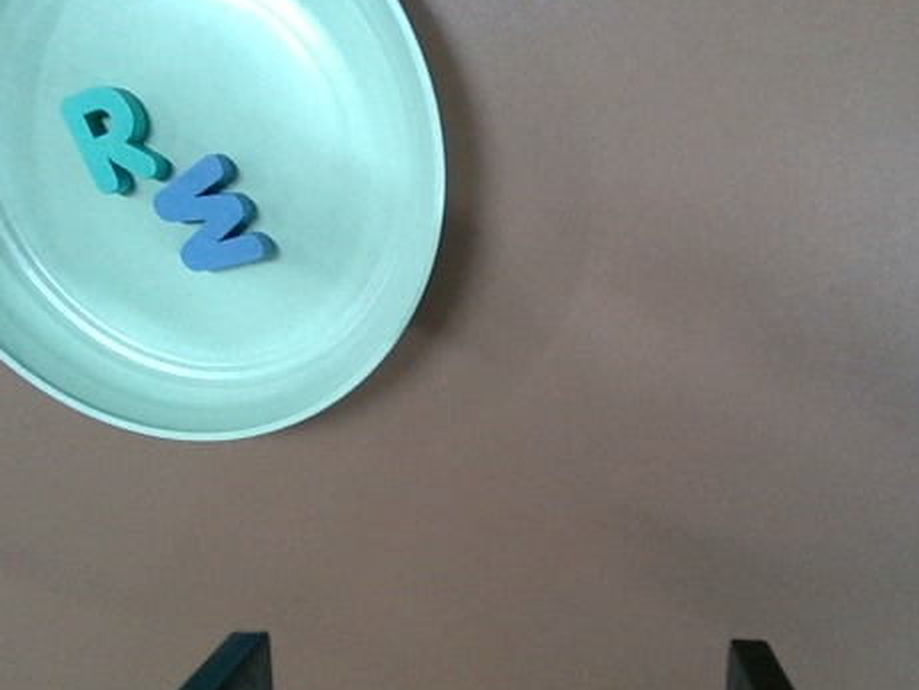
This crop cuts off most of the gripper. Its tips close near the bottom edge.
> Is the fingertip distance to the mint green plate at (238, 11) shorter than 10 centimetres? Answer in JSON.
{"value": false}
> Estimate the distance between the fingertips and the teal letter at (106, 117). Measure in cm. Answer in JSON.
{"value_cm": 24.0}
